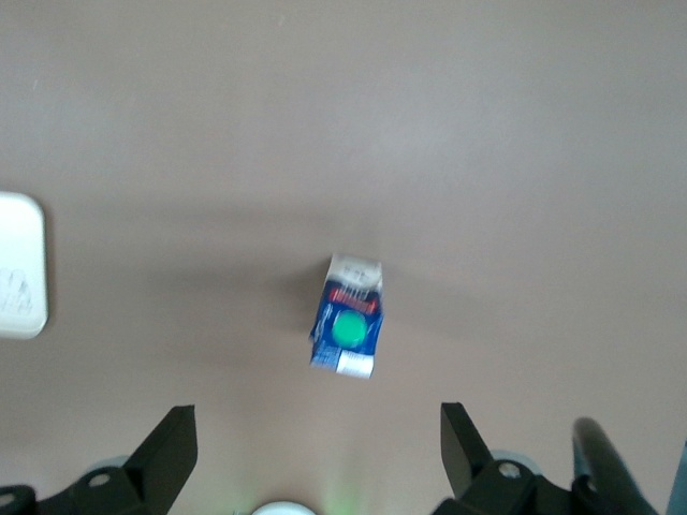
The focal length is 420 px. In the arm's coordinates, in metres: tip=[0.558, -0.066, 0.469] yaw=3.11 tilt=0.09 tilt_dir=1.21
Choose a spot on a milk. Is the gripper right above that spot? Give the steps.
Milk: pixel (348, 318)
Spot straight below the gripper: (345, 235)
Offset right in the image ≈ 0.007 m
Offset up in the image ≈ -0.060 m
Image right, in the arm's axes = (cos(yaw), sin(yaw)) = (cos(3.11), sin(3.11)) = (-1.000, 0.032)
Image up, in the arm's axes = (-sin(yaw), cos(yaw)) = (-0.032, -1.000)
Move = offset right × image right + offset up × image up = 0.007 × (-1.000, 0.032) + (-0.060) × (-0.032, -1.000) = (-0.005, 0.060) m
Goal = tip + move = (0.558, -0.066) + (-0.005, 0.060) = (0.553, -0.006) m
Distance to move = √((-0.005)² + 0.060²) = 0.060 m
Lined up (within 0.02 m)? 0.060 ≥ 0.02, so no
